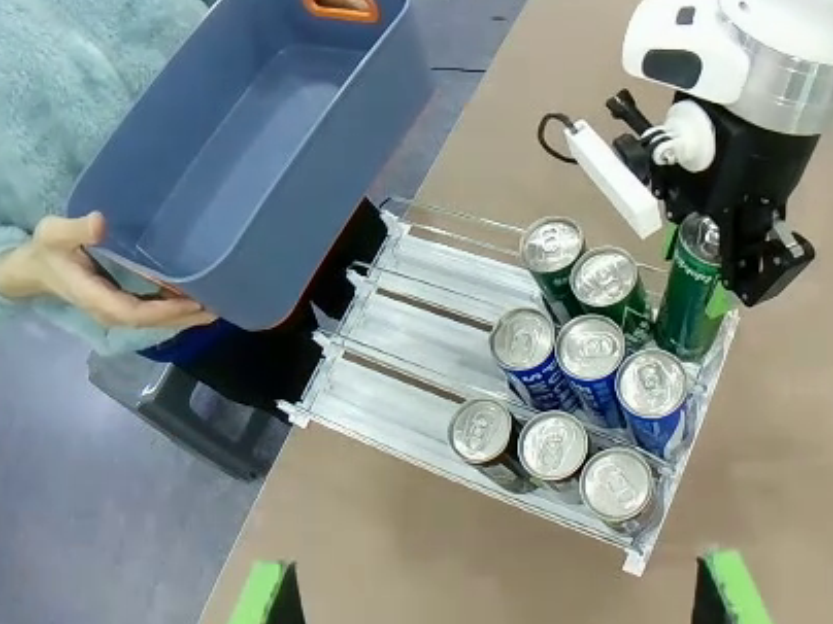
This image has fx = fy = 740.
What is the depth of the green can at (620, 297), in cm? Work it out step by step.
Real size ≈ 7.8 cm
Edge pixels: (581, 258), (650, 327)
Apparent size = √((650 - 581)² + (327 - 258)²) = 98 px
Distance = focal length × real size / apparent size = 740 × 7.8 / 98 = 58.9 cm
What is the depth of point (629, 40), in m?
0.38
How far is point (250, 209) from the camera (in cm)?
59.1
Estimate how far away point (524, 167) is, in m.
0.79
